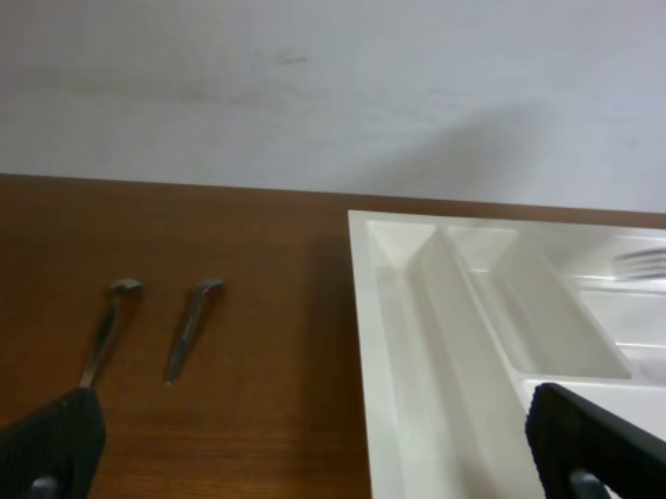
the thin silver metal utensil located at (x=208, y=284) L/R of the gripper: Left
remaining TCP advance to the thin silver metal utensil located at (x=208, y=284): 29.1 centimeters
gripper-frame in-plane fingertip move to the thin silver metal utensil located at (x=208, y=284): 10.3 centimeters to the left / 14.1 centimeters down
